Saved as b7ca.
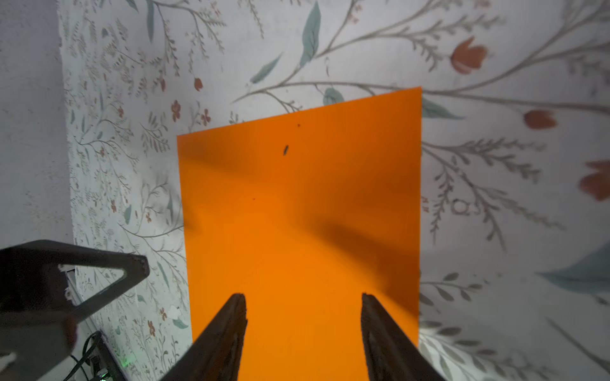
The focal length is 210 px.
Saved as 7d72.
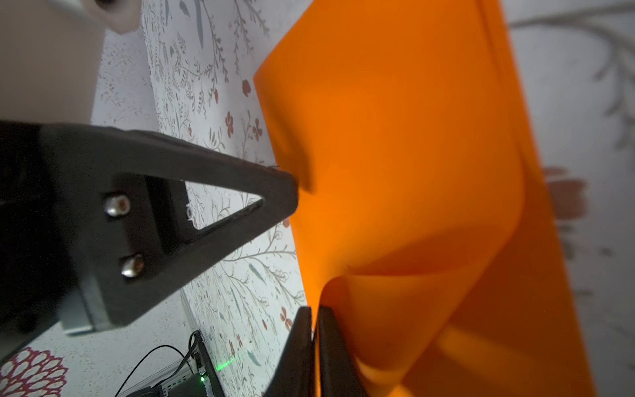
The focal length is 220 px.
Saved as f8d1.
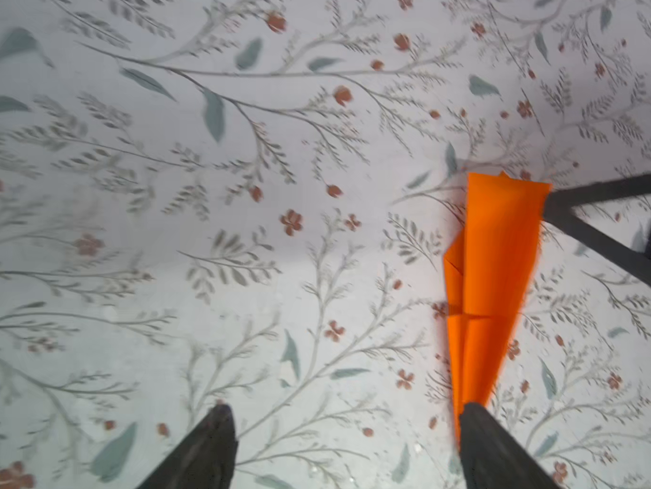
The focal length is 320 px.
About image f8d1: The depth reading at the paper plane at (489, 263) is 245 millimeters.
